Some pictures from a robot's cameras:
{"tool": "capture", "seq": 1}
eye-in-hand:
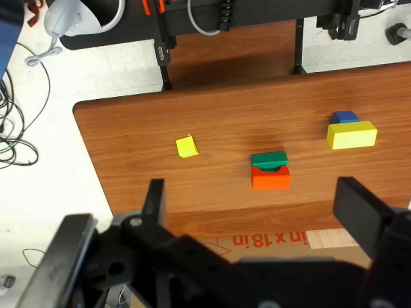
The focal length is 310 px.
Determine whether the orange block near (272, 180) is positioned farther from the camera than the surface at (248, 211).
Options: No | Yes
No
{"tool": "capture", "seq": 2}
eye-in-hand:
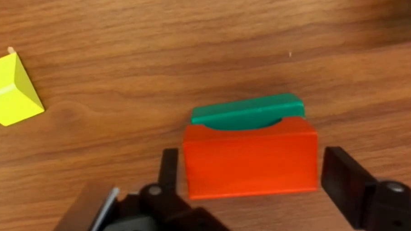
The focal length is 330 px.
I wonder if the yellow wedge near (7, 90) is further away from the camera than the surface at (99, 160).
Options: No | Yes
No
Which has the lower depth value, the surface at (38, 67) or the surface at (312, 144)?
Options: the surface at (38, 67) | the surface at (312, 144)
the surface at (312, 144)
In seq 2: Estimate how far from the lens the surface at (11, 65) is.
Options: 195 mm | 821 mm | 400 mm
195 mm
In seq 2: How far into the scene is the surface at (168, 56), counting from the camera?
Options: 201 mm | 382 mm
201 mm
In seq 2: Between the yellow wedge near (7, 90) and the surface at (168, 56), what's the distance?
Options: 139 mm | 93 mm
93 mm
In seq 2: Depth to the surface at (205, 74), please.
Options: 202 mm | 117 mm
202 mm
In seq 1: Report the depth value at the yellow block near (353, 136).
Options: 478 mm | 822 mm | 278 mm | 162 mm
478 mm
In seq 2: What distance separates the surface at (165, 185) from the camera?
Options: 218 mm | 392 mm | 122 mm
122 mm
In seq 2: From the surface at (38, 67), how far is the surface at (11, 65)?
14 mm
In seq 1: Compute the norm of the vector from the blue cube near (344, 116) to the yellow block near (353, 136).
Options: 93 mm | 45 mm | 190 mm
45 mm
